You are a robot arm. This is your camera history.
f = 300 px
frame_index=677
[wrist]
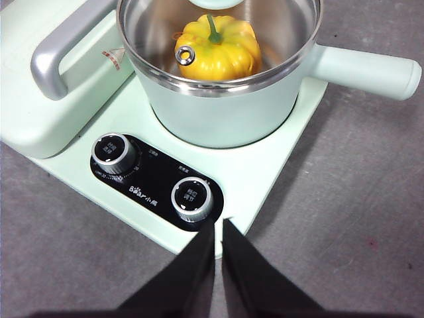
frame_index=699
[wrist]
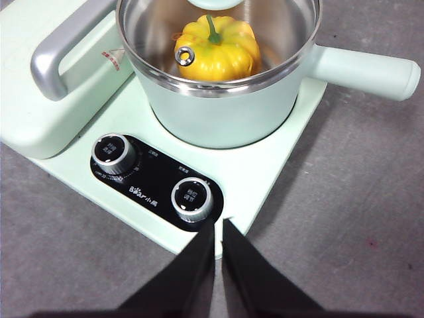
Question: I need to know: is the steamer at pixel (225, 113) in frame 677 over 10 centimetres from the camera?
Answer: yep

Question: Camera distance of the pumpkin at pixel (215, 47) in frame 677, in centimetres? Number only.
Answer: 26.5

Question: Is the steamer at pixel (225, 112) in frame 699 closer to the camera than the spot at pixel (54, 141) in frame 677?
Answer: yep

